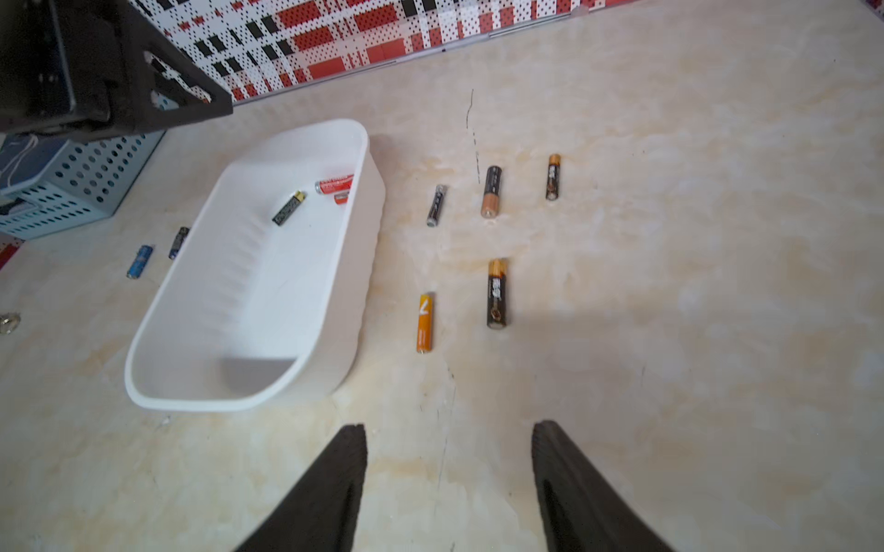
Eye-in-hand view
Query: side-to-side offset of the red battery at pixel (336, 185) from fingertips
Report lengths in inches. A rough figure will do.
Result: Left by 5 inches
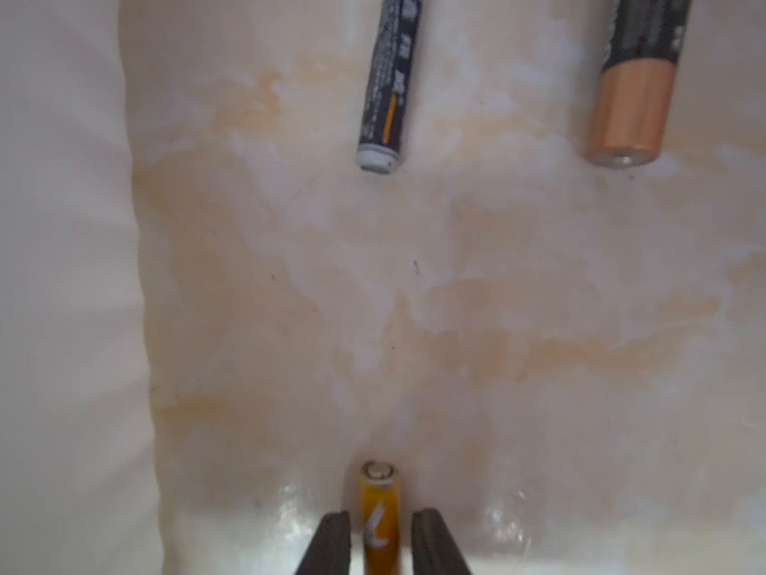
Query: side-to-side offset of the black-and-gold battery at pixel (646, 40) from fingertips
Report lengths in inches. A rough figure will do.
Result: Right by 2 inches
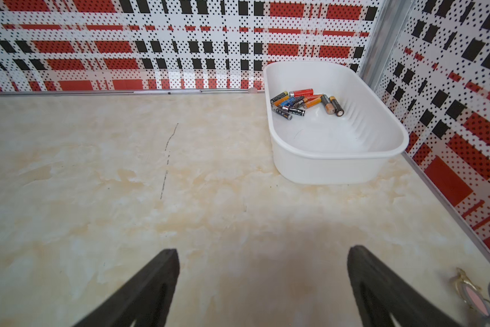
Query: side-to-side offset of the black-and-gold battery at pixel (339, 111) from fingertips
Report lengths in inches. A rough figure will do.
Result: Right by 6 inches
